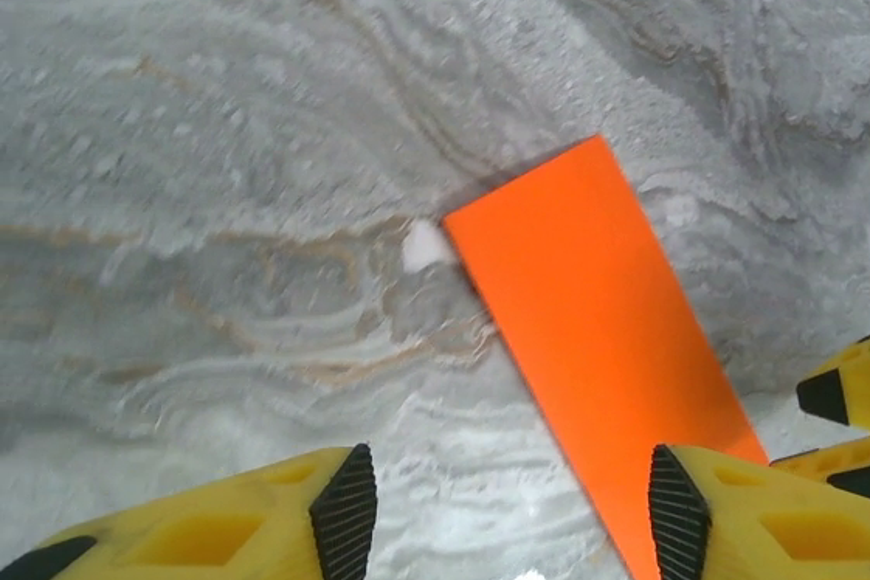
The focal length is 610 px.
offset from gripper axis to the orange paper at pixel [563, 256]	20 millimeters right; 33 millimeters down.
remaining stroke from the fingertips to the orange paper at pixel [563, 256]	145 millimeters.
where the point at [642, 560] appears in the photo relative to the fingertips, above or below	Below.
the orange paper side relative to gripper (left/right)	Right.
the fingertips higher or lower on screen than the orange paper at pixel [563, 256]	Lower.
